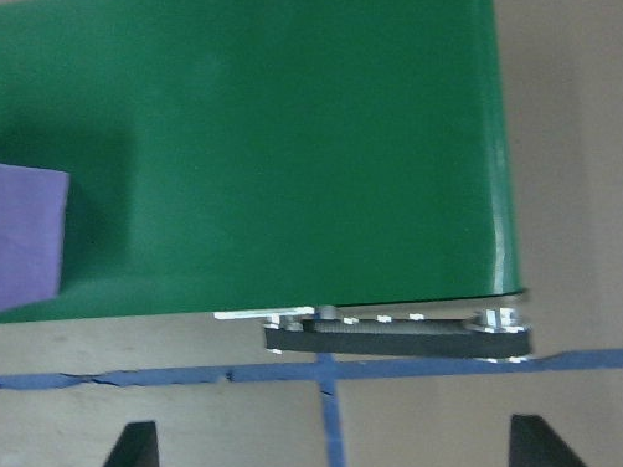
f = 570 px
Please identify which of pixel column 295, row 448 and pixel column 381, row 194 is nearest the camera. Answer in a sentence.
Pixel column 381, row 194 is in front.
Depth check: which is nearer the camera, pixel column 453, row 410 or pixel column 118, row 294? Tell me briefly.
Pixel column 118, row 294, it seems.
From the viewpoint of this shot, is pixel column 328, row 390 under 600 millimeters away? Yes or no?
yes
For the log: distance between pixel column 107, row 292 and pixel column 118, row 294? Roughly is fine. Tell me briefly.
About 6 millimeters apart.
